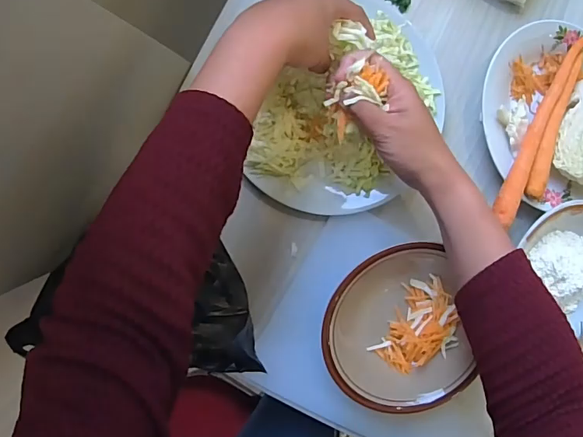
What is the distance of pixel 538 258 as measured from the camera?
47.2 centimetres

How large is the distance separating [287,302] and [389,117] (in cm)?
24.4

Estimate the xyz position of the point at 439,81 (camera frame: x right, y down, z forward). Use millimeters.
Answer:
(154, -138, 462)

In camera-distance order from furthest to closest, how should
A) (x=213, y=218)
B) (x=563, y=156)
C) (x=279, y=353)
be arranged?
(x=279, y=353), (x=563, y=156), (x=213, y=218)

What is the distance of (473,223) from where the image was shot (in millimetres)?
360

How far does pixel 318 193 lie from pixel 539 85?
276mm

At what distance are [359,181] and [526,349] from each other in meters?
0.23

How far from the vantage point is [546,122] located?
1.465 ft

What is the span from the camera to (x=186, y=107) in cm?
29.2

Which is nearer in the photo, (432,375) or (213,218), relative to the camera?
(213,218)

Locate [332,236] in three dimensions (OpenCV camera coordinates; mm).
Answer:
(43, 19, 503)

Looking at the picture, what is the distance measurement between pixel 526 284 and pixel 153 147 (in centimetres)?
29.3

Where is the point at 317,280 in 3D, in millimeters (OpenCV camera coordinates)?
(28, 66, 514)

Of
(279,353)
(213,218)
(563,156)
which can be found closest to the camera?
(213,218)

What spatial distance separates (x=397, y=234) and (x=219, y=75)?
0.919 feet

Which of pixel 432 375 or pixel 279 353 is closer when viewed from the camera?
pixel 432 375

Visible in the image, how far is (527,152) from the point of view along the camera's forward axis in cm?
44.0

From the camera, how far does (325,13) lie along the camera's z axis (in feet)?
1.13

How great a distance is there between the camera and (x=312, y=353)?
527mm

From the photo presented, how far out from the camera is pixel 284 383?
1.762 ft

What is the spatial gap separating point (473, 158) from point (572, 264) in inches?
6.55

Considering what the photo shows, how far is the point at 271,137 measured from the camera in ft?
1.50
